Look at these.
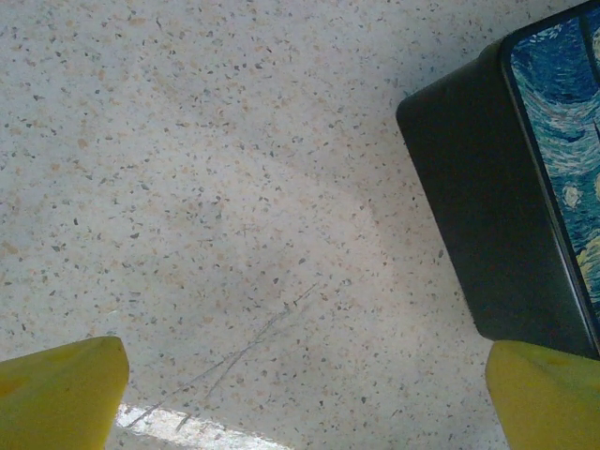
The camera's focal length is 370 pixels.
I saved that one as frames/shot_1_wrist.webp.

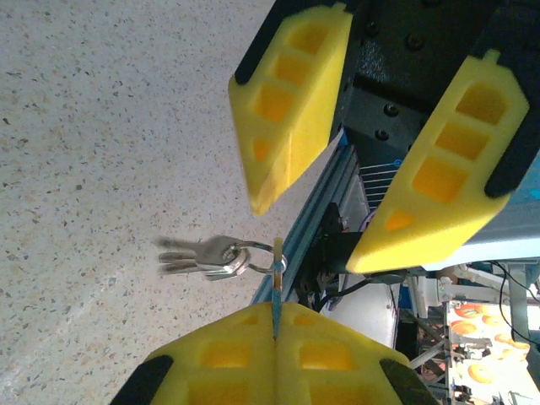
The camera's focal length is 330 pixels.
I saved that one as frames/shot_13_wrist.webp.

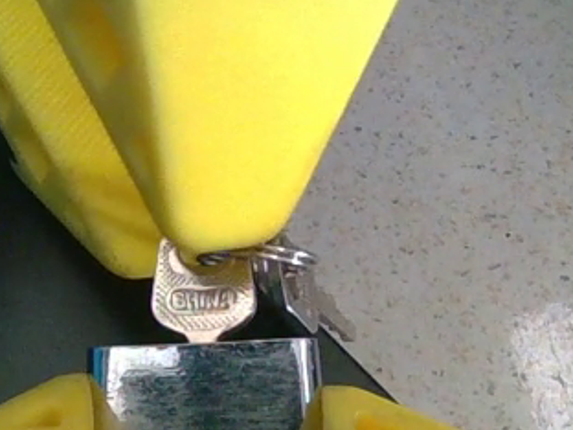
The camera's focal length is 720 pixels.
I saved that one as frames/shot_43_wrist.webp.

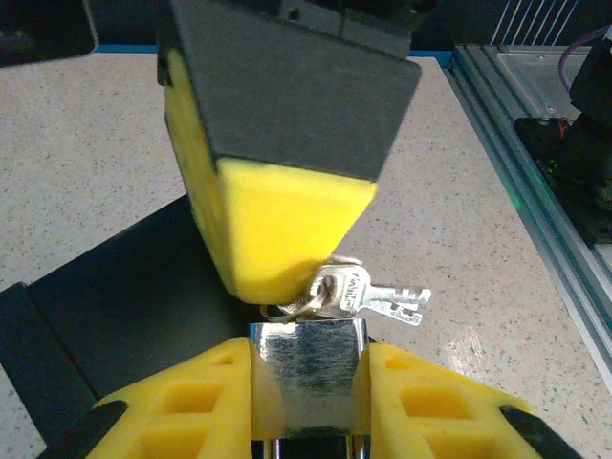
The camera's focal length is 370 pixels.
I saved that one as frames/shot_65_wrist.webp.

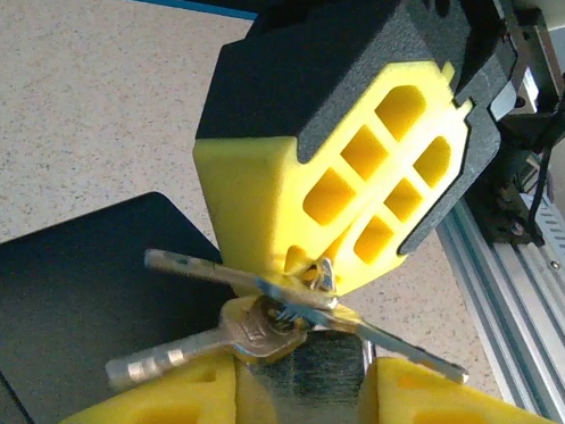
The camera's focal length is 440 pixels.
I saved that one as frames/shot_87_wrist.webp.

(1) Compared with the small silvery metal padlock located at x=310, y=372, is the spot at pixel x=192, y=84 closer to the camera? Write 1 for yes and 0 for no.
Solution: 0
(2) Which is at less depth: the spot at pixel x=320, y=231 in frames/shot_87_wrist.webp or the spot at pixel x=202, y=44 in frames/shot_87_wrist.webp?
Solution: spot at pixel x=320, y=231 in frames/shot_87_wrist.webp
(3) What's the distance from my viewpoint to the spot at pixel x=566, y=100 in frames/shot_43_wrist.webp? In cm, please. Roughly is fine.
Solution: 39
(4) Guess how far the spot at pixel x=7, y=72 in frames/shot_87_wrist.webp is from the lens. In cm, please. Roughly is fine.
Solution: 44
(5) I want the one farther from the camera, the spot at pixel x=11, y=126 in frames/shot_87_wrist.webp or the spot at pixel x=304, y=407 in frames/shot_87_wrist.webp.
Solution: spot at pixel x=11, y=126 in frames/shot_87_wrist.webp
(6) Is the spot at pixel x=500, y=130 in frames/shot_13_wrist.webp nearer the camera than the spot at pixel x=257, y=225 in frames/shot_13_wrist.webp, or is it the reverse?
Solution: spot at pixel x=500, y=130 in frames/shot_13_wrist.webp
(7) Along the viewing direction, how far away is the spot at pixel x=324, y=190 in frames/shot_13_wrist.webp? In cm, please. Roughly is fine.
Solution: 58
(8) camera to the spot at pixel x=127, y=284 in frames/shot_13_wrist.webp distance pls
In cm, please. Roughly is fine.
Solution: 22
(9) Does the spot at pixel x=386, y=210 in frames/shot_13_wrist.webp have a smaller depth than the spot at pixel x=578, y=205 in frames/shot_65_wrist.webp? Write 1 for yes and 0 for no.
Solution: 1
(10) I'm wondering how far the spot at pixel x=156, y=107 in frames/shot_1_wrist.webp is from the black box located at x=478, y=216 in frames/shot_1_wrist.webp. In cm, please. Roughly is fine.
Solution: 18
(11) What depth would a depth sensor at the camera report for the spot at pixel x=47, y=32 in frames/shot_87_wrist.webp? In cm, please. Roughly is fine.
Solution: 50
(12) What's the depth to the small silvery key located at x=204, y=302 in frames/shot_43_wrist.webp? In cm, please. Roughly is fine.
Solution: 10
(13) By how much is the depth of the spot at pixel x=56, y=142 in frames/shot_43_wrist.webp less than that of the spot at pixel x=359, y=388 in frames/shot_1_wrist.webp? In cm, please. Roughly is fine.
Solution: 12
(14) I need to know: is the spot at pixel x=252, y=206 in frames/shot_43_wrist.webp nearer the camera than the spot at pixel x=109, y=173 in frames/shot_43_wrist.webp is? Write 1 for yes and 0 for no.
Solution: 1
